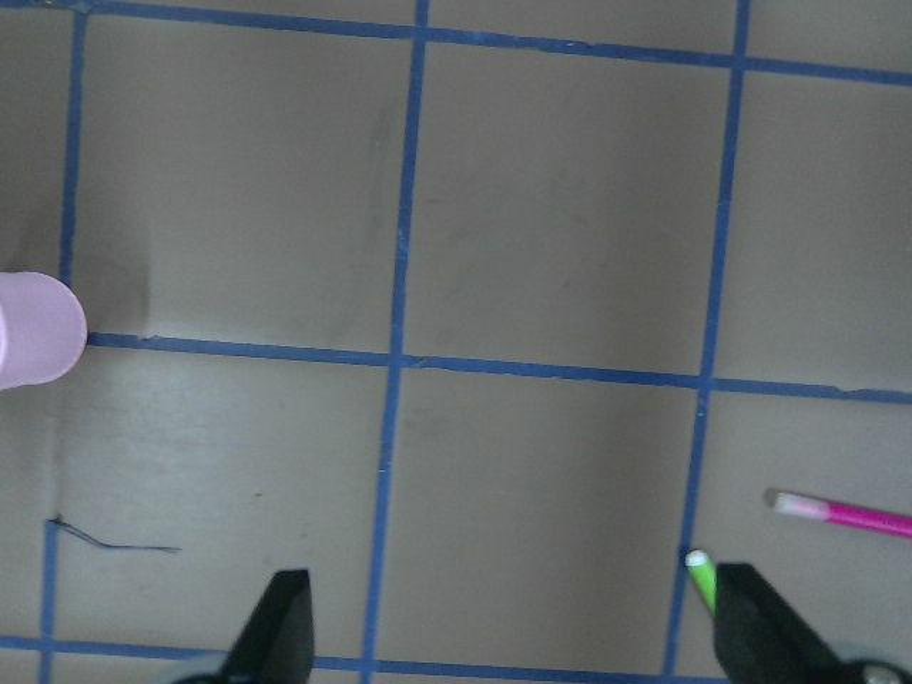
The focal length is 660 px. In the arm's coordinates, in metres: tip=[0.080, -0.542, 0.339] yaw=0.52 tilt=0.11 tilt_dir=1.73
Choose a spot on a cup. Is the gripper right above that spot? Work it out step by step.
Cup: pixel (43, 319)
Spot straight below the gripper: (460, 413)
Gap right in the picture: about -0.275 m
Gap up in the picture: about 0.076 m
Picture right, in the arm's axes = (cos(yaw), sin(yaw)) = (cos(0.52), sin(0.52)) = (0.868, 0.497)
Picture up, in the arm's axes = (-sin(yaw), cos(yaw)) = (-0.497, 0.868)
Move = gap right * picture right + gap up * picture up = -0.275 * (0.868, 0.497) + 0.076 * (-0.497, 0.868) = (-0.276, -0.071) m
Target = tip + move = (0.080, -0.542) + (-0.276, -0.071) = (-0.196, -0.613) m
Distance to move = sqrt((-0.276)^2 + (-0.071)^2) = 0.285 m
Lined up (within 0.02 m)? 0.285 >= 0.02, so no
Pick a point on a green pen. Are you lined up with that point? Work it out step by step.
Green pen: pixel (698, 562)
Spot straight below the gripper: (460, 413)
Gap right in the picture: about 0.180 m
Gap up in the picture: about -0.119 m
Picture right, in the arm's axes = (cos(yaw), sin(yaw)) = (cos(0.52), sin(0.52)) = (0.868, 0.497)
Picture up, in the arm's axes = (-sin(yaw), cos(yaw)) = (-0.497, 0.868)
Move = gap right * picture right + gap up * picture up = 0.180 * (0.868, 0.497) + (-0.119) * (-0.497, 0.868) = (0.215, -0.014) m
Target = tip + move = (0.080, -0.542) + (0.215, -0.014) = (0.295, -0.556) m
Distance to move = sqrt(0.215^2 + (-0.014)^2) = 0.215 m
Lined up (within 0.02 m)? 0.215 >= 0.02, so no
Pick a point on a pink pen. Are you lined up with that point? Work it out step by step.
Pink pen: pixel (793, 505)
Spot straight below the gripper: (460, 413)
Gap right in the picture: about 0.256 m
Gap up in the picture: about -0.078 m
Picture right, in the arm's axes = (cos(yaw), sin(yaw)) = (cos(0.52), sin(0.52)) = (0.868, 0.497)
Picture up, in the arm's axes = (-sin(yaw), cos(yaw)) = (-0.497, 0.868)
Move = gap right * picture right + gap up * picture up = 0.256 * (0.868, 0.497) + (-0.078) * (-0.497, 0.868) = (0.261, 0.060) m
Target = tip + move = (0.080, -0.542) + (0.261, 0.060) = (0.341, -0.482) m
Distance to move = sqrt(0.261^2 + 0.060^2) = 0.268 m
Lined up (within 0.02 m)? 0.268 >= 0.02, so no
